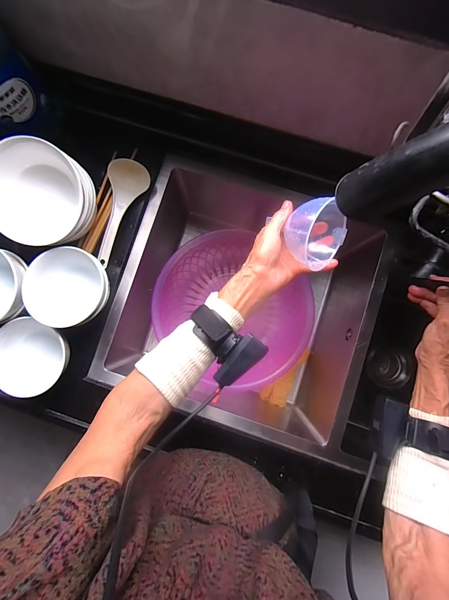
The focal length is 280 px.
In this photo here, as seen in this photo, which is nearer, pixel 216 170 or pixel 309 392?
pixel 216 170

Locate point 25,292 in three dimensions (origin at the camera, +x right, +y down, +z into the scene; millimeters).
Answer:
(-314, -12, 430)

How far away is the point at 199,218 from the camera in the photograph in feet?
2.446

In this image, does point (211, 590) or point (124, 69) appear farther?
point (124, 69)

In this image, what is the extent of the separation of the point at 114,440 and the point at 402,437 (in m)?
0.341

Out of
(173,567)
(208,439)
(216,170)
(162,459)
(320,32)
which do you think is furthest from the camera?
(216,170)

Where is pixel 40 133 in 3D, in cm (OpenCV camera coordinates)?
(-34.2, -30.8, 50.5)

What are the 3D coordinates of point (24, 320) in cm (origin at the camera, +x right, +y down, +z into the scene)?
(-34.9, 3.7, 47.6)

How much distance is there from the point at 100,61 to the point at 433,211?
524mm

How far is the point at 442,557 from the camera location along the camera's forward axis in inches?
11.64

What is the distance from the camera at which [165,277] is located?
620 mm

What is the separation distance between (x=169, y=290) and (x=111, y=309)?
0.170 metres

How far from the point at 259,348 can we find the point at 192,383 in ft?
0.297

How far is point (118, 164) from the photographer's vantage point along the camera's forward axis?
19.56 inches

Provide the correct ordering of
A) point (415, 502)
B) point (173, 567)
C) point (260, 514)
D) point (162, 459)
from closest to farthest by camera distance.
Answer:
point (173, 567) → point (415, 502) → point (260, 514) → point (162, 459)

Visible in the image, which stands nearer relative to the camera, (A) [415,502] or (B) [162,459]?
(A) [415,502]

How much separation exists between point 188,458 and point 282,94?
54.1 centimetres

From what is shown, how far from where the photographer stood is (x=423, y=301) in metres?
0.412

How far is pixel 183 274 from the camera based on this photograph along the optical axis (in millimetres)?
687

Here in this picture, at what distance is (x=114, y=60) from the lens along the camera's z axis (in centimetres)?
42.2

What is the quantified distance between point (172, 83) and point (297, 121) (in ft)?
0.660

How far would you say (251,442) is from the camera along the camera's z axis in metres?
0.495

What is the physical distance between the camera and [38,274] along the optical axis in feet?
1.435
